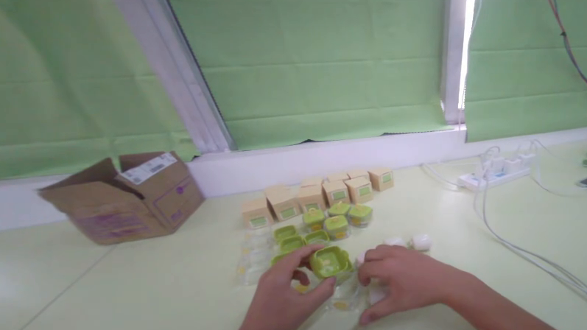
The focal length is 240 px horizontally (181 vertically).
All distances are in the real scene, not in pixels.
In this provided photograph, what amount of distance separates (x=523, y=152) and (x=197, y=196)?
92.6 centimetres

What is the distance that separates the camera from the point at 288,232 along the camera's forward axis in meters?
0.544

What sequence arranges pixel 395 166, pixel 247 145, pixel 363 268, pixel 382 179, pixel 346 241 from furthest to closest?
1. pixel 247 145
2. pixel 395 166
3. pixel 382 179
4. pixel 346 241
5. pixel 363 268

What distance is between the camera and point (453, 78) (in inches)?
25.05

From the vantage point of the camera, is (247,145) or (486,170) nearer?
(486,170)

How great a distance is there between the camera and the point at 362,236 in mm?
476

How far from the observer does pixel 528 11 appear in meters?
0.456

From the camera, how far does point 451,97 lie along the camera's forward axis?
0.671m

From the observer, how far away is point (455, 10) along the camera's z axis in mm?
534

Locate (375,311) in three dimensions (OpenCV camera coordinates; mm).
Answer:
(94, 227, 281)

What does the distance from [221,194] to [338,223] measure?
0.431 metres

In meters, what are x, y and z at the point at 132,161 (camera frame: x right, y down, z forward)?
(-0.380, -0.016, 0.787)

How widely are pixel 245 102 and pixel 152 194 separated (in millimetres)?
403

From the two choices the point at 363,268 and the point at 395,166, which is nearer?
the point at 363,268

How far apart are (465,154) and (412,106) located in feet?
0.952

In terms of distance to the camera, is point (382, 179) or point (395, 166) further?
point (395, 166)

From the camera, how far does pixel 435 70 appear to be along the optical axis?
67.5 cm

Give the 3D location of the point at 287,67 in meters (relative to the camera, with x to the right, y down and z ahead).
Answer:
(-0.019, -0.385, 0.744)

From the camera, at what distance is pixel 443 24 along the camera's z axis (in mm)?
595

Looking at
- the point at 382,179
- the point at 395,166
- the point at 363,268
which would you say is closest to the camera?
the point at 363,268

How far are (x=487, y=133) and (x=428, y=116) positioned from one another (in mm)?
217

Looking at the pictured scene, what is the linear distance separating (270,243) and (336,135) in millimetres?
440

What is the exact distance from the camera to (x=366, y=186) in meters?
0.574
